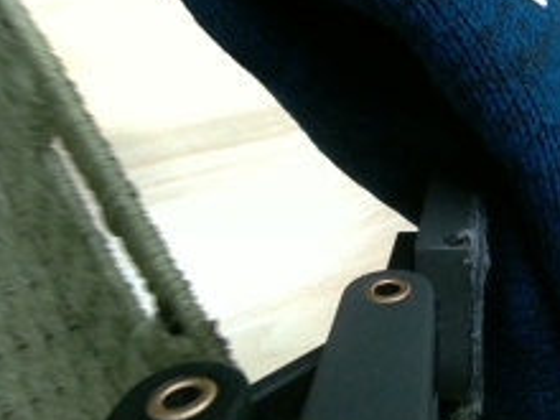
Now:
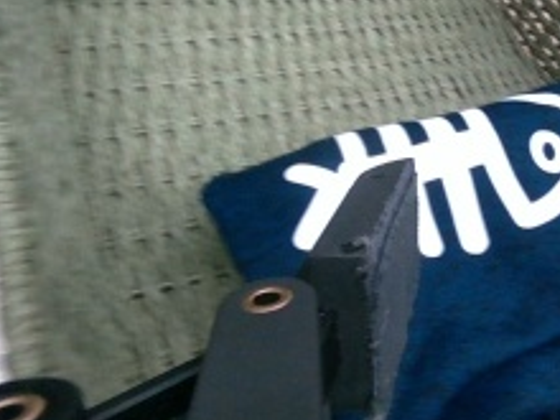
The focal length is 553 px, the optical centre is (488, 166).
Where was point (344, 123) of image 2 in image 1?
out of view
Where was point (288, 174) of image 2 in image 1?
moved
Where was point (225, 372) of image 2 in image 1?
on the gripper
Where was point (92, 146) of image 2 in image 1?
out of view
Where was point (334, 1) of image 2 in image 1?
out of view
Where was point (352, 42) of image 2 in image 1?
out of view
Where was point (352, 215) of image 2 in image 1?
on the gripper
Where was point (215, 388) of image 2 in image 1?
on the gripper
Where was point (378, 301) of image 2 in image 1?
on the gripper
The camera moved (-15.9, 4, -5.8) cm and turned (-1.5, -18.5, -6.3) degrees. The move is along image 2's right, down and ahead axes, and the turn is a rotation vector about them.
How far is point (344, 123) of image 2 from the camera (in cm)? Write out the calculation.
Same point in image 1: out of view, so can't triangulate
Estimated depth: about 29.3 cm
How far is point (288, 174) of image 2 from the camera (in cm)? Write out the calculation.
Same point in image 1: it moved, so can't triangulate
Estimated depth: about 21.3 cm
